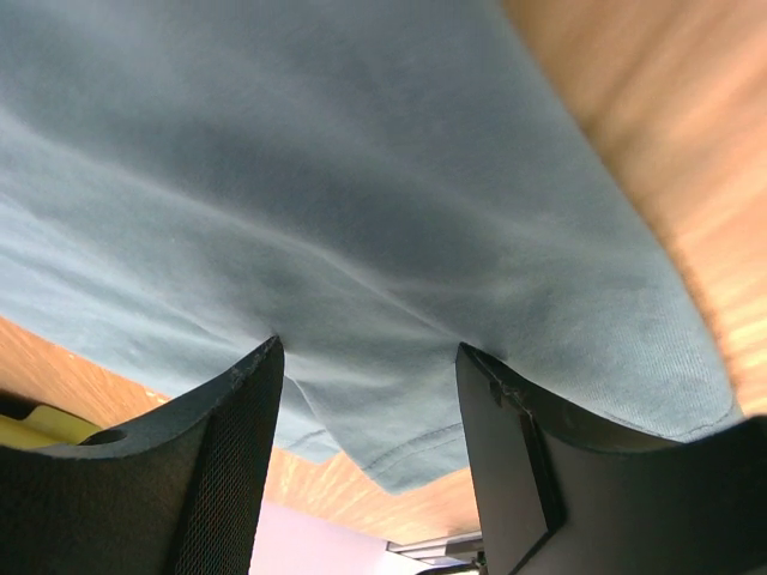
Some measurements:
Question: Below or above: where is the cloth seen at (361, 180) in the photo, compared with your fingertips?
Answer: above

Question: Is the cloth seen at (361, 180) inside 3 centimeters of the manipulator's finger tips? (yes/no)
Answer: no

